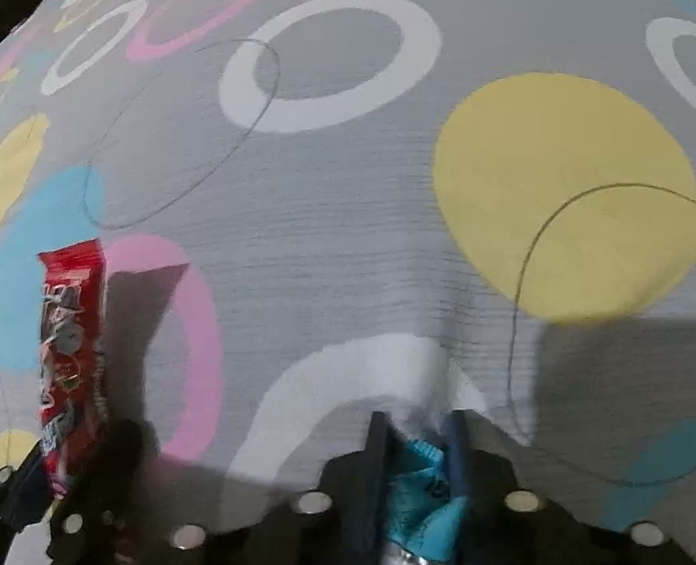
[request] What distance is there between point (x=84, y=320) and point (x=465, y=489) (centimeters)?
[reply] About 13cm.
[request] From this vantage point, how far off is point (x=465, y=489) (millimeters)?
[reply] About 77mm.
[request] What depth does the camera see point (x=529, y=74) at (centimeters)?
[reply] About 15cm.
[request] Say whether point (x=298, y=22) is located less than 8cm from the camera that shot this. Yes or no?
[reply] No.
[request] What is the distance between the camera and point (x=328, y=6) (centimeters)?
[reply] About 19cm.
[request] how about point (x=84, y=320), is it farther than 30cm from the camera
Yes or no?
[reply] No.
